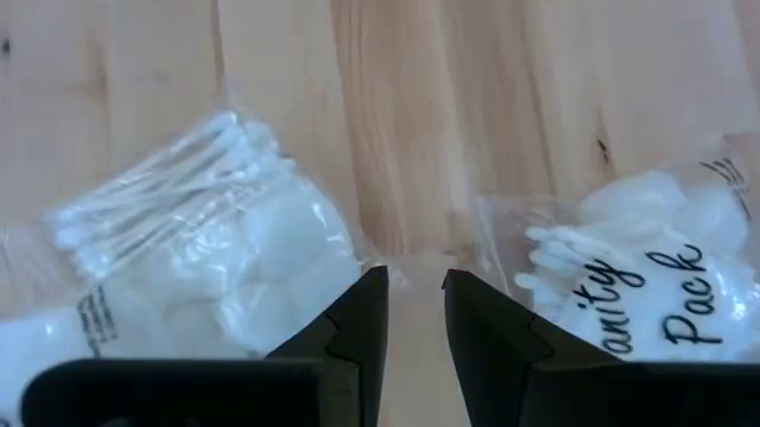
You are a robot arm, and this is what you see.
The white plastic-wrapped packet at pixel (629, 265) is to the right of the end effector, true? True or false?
true
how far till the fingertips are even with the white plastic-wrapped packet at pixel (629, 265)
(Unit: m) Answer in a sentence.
The along-axis distance from the fingertips to the white plastic-wrapped packet at pixel (629, 265) works out to 0.011m.
